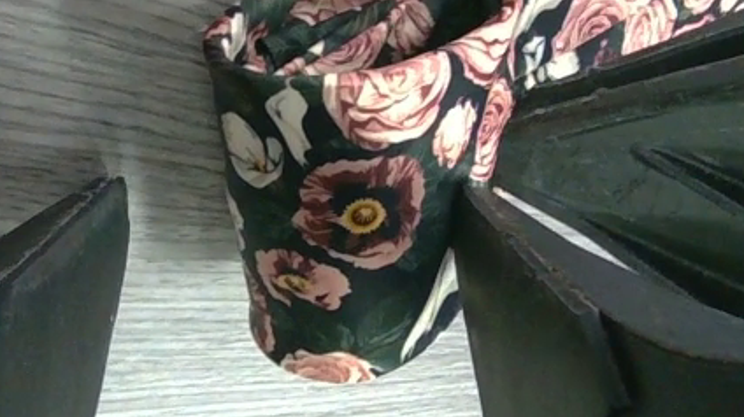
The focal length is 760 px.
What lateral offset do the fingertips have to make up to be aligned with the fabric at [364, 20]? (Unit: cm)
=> right by 1.7 cm
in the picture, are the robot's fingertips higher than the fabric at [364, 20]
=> no
